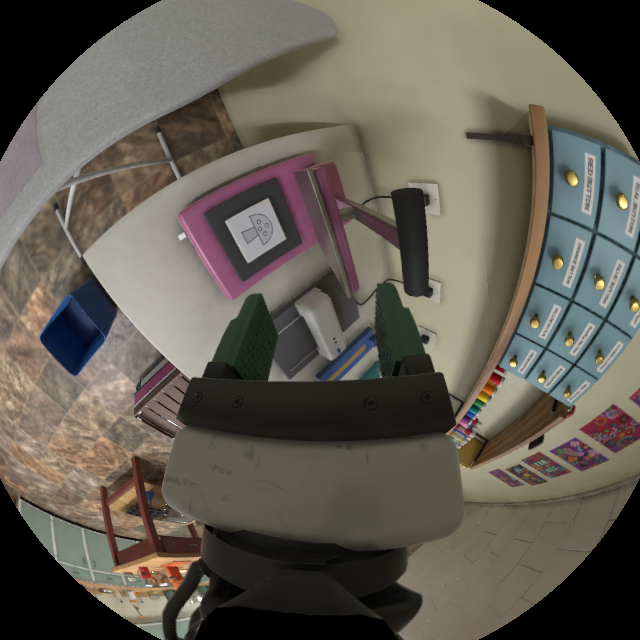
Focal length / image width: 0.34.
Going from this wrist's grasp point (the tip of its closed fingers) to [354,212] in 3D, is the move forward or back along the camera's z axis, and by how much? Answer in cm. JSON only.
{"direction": "forward", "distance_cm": 11.8}

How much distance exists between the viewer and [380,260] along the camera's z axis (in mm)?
691

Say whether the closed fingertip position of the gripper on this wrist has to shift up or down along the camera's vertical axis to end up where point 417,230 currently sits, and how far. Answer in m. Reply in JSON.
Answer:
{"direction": "up", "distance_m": 0.060}

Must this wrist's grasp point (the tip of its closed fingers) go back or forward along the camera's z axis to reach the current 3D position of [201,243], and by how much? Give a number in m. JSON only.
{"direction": "forward", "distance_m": 0.181}

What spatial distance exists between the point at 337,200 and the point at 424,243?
21.2 cm

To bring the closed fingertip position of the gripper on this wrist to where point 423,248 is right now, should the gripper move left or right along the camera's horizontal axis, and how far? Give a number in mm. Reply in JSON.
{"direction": "right", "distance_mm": 78}

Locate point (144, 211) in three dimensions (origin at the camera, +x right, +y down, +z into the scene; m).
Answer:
(-0.302, -0.187, 0.250)

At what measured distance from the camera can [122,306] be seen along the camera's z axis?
0.280 metres

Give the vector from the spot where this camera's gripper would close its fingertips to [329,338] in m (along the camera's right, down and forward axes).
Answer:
(0.023, 0.052, 0.412)

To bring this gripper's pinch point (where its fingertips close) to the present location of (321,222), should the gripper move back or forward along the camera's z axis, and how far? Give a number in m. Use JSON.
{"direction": "forward", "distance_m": 0.081}

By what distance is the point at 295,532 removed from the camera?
0.034 metres

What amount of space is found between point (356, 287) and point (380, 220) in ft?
0.279

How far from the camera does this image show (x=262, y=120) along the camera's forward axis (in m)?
0.609

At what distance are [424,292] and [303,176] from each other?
16.6 cm

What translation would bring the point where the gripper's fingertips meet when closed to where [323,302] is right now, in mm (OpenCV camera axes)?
(7, -35, 353)

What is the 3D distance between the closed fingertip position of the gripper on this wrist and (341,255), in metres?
0.110

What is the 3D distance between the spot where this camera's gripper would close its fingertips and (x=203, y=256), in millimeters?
300

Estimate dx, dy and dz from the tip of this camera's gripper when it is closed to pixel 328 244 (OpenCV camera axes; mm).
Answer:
(8, -80, 102)

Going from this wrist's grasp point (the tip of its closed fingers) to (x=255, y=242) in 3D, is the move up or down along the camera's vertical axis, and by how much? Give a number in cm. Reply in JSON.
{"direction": "up", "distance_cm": 13.5}

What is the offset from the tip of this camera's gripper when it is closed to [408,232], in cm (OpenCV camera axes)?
(6.3, -5.9, 0.7)
